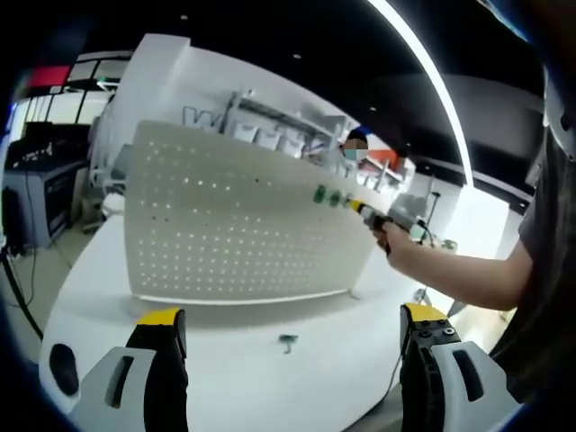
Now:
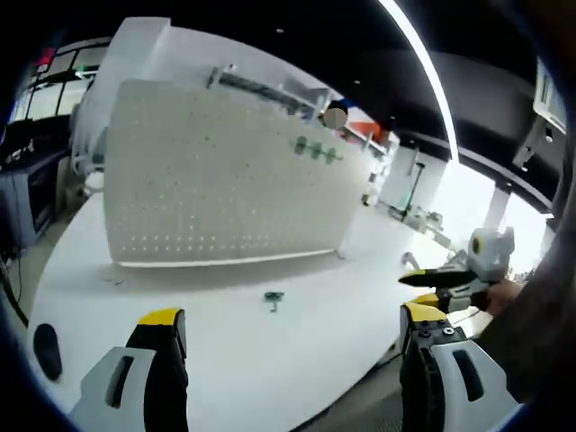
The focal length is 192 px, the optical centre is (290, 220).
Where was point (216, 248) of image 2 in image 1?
[233, 289]
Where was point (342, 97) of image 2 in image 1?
[359, 125]
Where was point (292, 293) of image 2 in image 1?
[305, 335]
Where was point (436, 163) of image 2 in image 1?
[451, 189]
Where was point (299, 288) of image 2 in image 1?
[313, 330]
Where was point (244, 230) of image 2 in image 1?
[261, 274]
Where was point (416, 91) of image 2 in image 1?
[430, 116]
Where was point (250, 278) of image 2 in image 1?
[265, 319]
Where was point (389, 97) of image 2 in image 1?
[404, 124]
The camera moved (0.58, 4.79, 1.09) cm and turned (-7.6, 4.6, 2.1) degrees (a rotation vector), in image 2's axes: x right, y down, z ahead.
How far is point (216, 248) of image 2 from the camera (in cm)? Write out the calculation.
Same point in image 1: (233, 289)
Lens distortion: too large to triangulate
Depth ≈ 41.4 cm
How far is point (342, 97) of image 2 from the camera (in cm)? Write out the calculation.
Same point in image 1: (359, 125)
Lens distortion: too large to triangulate
Depth ≈ 327.7 cm
